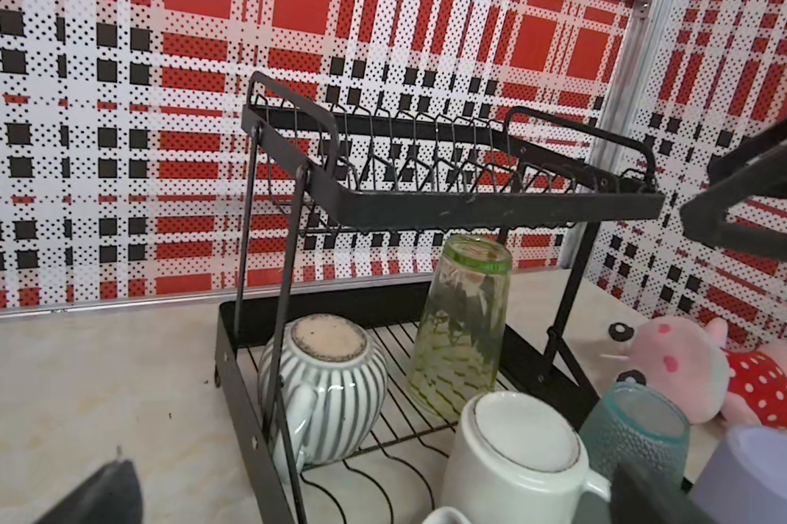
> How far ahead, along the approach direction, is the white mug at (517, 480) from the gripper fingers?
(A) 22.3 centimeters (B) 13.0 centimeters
B
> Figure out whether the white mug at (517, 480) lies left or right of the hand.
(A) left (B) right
B
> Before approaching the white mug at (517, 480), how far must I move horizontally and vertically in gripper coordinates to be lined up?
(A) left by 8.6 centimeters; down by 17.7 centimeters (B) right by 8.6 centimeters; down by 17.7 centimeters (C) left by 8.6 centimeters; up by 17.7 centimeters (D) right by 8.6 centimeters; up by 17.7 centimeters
B
